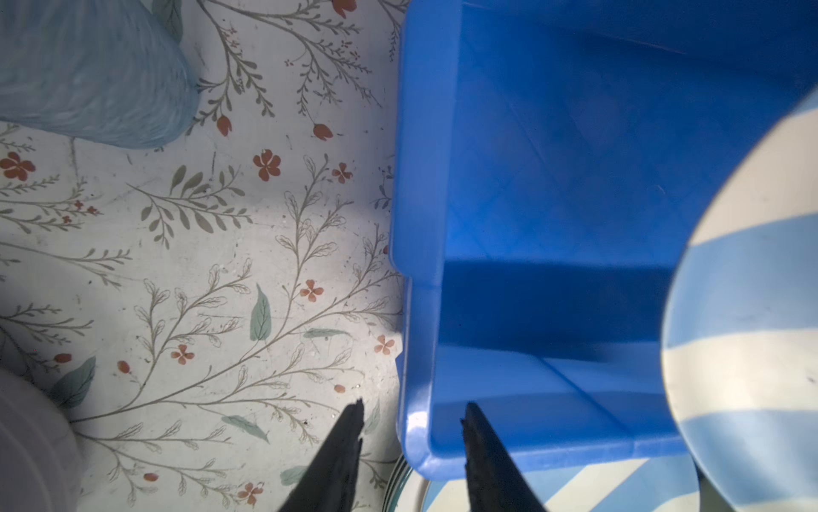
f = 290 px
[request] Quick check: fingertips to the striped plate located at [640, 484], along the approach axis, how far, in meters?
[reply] around 0.055 m
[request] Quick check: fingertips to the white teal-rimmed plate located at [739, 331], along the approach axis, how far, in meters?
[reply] around 0.012 m
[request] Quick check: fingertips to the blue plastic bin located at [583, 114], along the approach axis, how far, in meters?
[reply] around 0.164 m
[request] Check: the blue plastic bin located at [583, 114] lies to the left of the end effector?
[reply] no
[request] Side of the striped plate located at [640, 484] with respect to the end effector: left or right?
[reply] right
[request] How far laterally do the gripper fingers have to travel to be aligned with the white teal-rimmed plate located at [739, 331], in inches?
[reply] 4.4 in to the right
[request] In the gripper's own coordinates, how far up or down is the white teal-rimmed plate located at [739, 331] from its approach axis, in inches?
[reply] 0.9 in up
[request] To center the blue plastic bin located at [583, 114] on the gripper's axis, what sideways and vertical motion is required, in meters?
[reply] 0.128 m to the right and 0.080 m up
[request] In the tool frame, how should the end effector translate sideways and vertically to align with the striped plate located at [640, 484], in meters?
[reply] 0.172 m to the right and 0.147 m down
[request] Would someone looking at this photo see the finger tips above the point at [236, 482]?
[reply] yes
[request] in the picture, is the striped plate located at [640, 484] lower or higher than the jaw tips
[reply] lower
